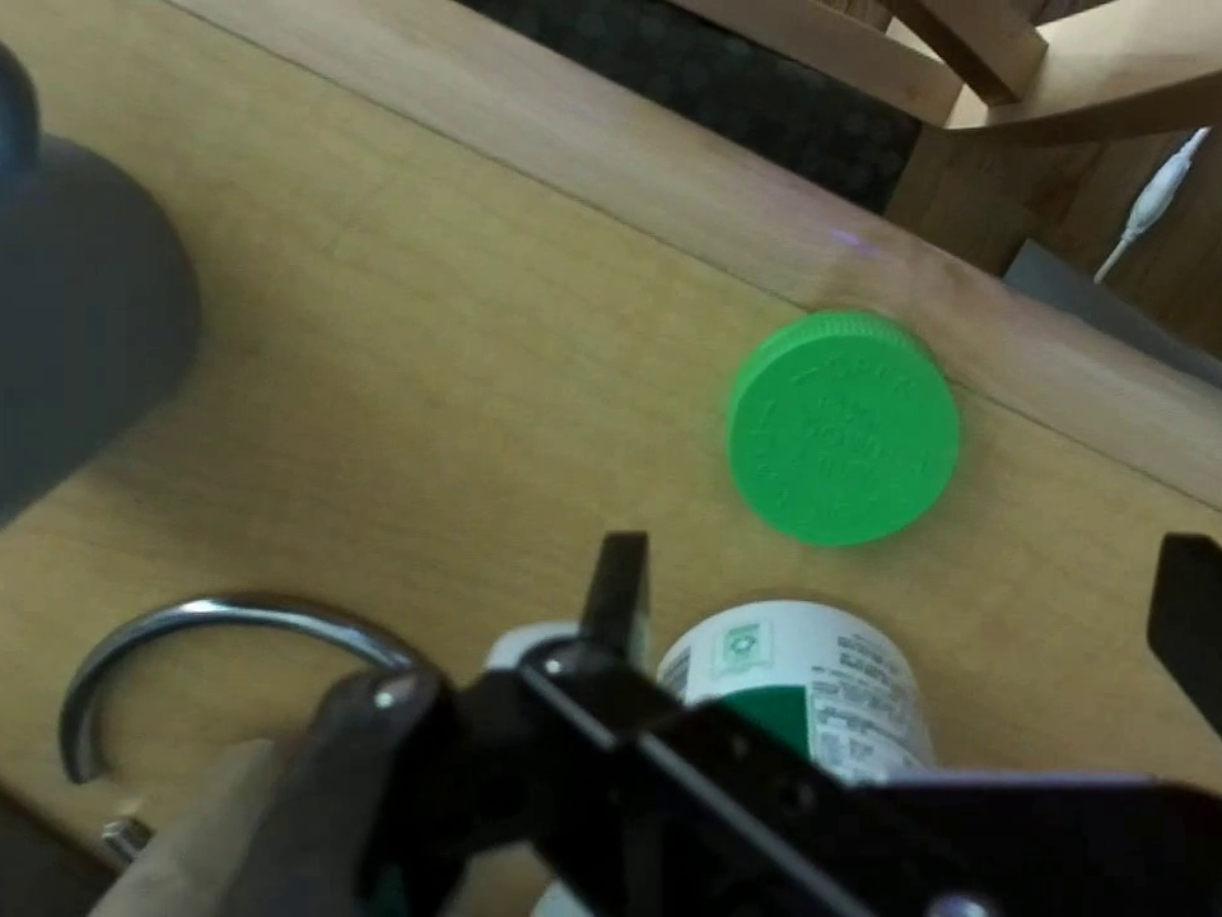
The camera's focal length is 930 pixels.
Find the true width of the green lid.
[1] 1 inch
[2] 2 inches
[3] 5 inches
2
Tell me the distance between the grey mug near <46, 265> and the green lid near <844, 422>.
[1] 7 inches
[2] 25 inches
[3] 16 inches
[4] 10 inches
1
Which lies at a shorter distance from the camera: the grey mug or the green lid?
[1] the green lid
[2] the grey mug
2
